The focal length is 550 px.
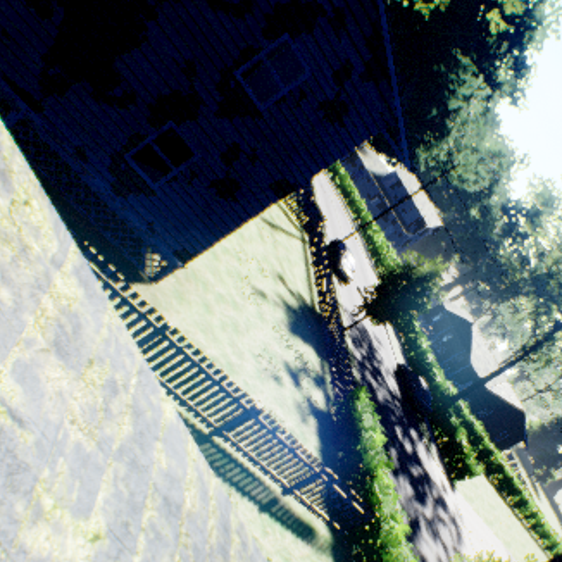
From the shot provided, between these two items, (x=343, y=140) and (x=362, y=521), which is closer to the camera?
(x=343, y=140)

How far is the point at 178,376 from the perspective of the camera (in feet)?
45.6

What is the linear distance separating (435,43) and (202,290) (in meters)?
37.4

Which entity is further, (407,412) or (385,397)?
(407,412)

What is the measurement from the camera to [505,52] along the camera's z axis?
52.9 meters

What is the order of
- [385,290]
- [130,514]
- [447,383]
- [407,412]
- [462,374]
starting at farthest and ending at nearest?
[462,374] → [447,383] → [407,412] → [385,290] → [130,514]

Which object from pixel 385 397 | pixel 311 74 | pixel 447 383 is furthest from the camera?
pixel 447 383

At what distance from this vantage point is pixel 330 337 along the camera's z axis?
29.2m

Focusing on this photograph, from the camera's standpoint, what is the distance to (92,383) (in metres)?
2.69

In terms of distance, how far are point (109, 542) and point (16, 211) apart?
144 centimetres

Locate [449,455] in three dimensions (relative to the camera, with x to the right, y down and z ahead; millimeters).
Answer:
(12407, 12925, 38077)

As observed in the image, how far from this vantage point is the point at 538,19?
51.5m

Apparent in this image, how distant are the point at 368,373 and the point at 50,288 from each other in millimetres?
32172

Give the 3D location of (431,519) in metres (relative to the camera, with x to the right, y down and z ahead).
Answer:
(8.00, 12.76, 27.12)

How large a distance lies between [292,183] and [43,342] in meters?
13.8

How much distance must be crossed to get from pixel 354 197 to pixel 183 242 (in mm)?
60642

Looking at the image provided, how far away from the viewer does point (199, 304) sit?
19116 millimetres

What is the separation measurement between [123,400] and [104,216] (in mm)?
14114

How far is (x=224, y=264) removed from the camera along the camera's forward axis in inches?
921

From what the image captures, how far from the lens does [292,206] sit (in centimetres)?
4285

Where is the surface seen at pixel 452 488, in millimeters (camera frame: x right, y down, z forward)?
(11946, 14515, 35610)

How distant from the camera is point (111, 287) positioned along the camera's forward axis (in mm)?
12686

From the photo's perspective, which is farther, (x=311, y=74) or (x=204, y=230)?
(x=204, y=230)
